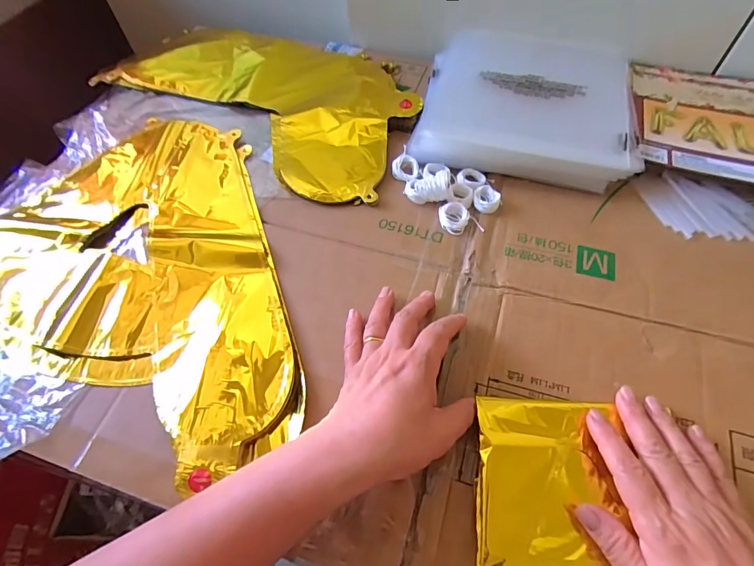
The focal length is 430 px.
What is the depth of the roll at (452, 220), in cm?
41.7
